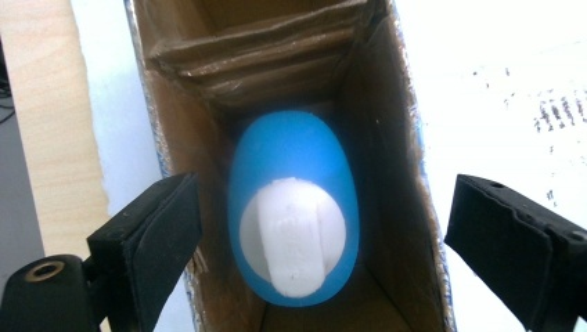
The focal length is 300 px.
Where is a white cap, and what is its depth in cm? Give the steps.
Location: (292, 220)
Opposite edges: (252, 198), (331, 267)
Span in pixels = sqrt((331 - 252)^2 + (267 - 198)^2) = 105 px
Real span ≈ 3.2 cm
Distance = focal length * real span / span in pixels = 300 * 3.2 / 105 = 9.1 cm
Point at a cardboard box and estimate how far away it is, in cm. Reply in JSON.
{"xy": [242, 58], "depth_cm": 15.4}
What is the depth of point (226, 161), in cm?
19.9
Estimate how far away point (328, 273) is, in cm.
9.4
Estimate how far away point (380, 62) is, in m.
0.136
